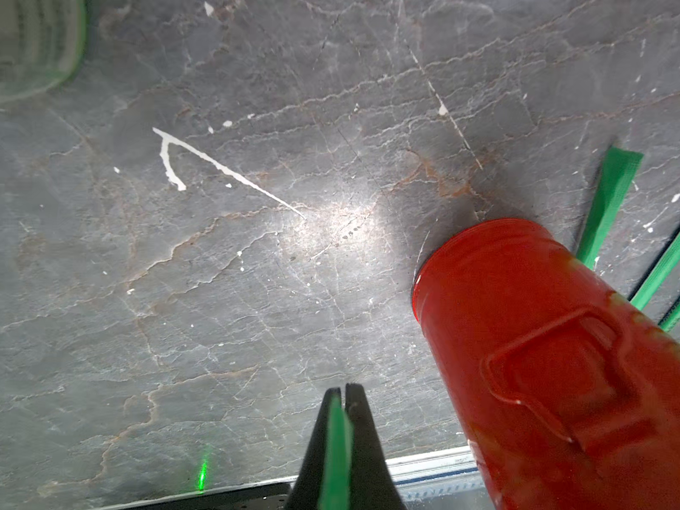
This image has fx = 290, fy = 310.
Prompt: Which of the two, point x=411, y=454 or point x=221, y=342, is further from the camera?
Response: Point x=411, y=454 sits farther back.

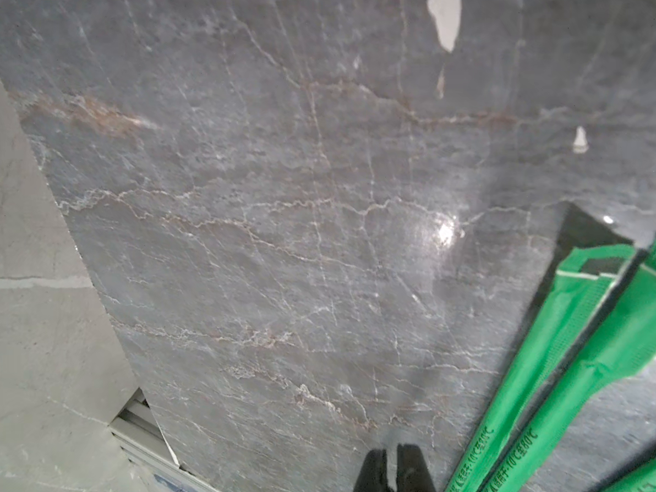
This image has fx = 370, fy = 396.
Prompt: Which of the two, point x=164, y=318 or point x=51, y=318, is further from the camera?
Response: Point x=51, y=318 sits farther back.

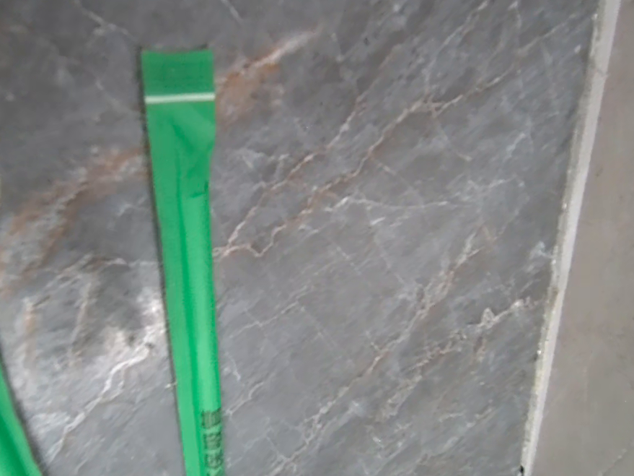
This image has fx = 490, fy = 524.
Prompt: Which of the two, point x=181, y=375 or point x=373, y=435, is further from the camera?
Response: Point x=373, y=435 sits farther back.

